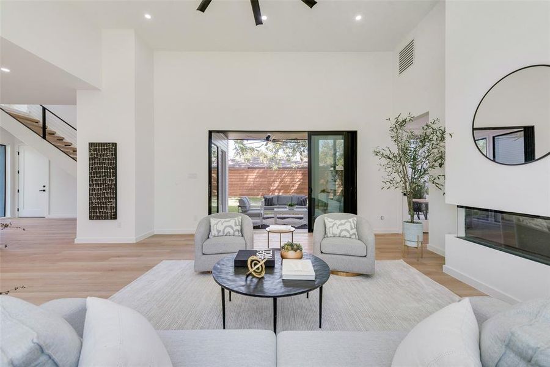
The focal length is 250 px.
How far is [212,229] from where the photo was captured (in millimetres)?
3385

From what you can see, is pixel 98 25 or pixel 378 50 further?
pixel 378 50

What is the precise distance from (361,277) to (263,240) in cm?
227

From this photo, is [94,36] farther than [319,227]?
Yes

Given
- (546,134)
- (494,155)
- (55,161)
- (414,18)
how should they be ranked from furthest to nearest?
(55,161)
(414,18)
(494,155)
(546,134)

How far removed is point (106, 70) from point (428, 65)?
5.96 meters

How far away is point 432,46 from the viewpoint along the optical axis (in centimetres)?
425

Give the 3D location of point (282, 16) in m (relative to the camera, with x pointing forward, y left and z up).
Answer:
(4.36, -0.12, 2.93)

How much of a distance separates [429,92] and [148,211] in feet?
19.5

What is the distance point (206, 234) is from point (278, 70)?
13.3 feet

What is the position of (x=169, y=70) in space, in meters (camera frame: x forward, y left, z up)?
(5.54, 2.36, 2.54)

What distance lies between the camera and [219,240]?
3.20 meters

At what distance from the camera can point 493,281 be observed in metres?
2.64

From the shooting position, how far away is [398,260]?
3.81 metres

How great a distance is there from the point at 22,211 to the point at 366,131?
427 inches

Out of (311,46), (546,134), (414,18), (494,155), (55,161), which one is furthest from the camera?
(55,161)

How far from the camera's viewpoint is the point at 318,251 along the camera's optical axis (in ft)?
10.6

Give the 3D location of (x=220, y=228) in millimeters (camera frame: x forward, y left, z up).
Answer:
(3381, 738, -613)

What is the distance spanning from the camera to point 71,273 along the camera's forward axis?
10.7ft

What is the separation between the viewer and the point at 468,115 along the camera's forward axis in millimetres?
3018

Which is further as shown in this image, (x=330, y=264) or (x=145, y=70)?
(x=145, y=70)

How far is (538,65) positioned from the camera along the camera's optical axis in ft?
7.45

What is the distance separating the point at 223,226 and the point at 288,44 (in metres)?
4.11
